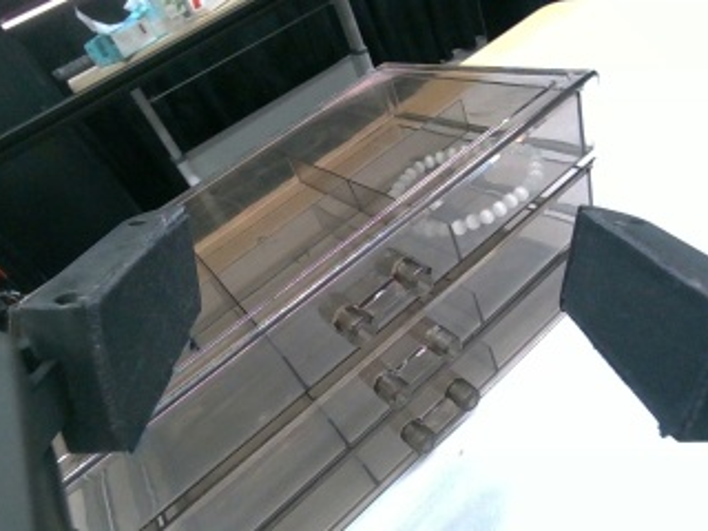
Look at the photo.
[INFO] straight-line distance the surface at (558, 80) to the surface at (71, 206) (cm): 161
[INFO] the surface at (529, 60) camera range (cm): 45
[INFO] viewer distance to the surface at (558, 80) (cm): 18
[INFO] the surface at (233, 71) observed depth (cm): 155
